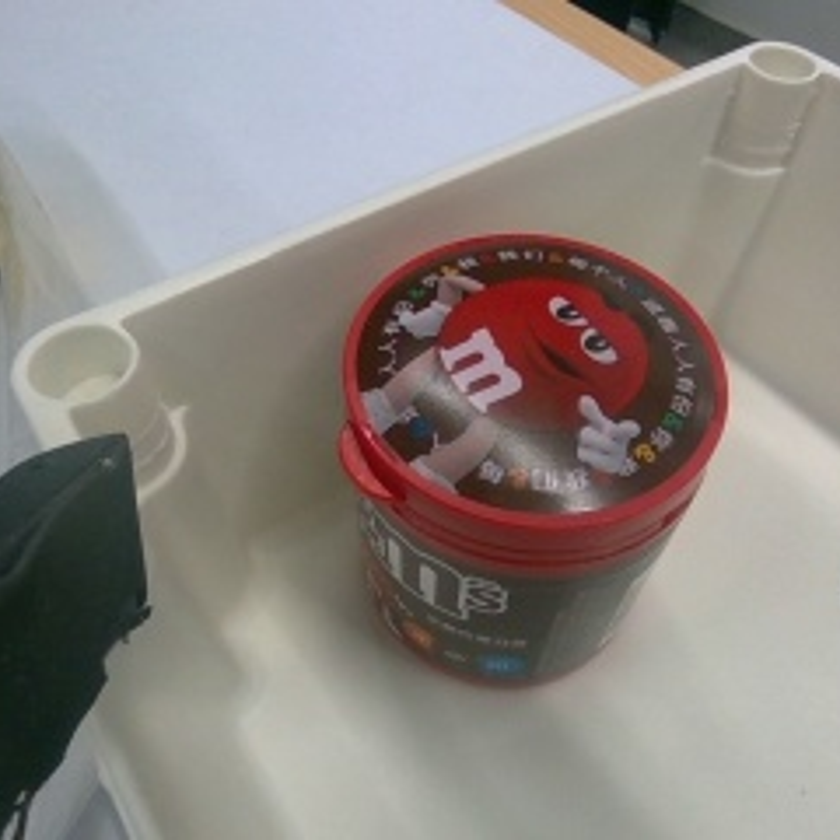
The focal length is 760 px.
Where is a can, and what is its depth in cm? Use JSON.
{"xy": [537, 386], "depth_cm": 12.1}
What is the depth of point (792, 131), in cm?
18.9
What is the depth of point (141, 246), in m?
0.255
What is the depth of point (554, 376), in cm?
12.2
